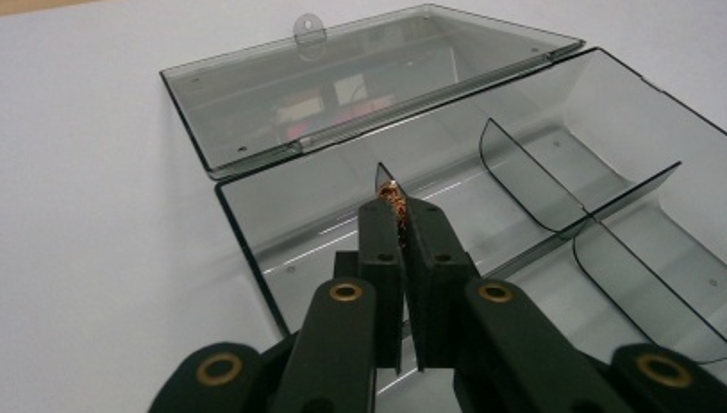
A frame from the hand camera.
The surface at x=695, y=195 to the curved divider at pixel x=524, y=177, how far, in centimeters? 7.0 centimeters
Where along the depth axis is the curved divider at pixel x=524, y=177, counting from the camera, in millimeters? 178 millimeters
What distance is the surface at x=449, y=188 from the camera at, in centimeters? 17.9 centimeters
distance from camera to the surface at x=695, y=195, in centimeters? 16.7 centimeters
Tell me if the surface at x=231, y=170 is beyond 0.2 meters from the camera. no
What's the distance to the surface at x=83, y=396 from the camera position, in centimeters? 12.1 centimeters
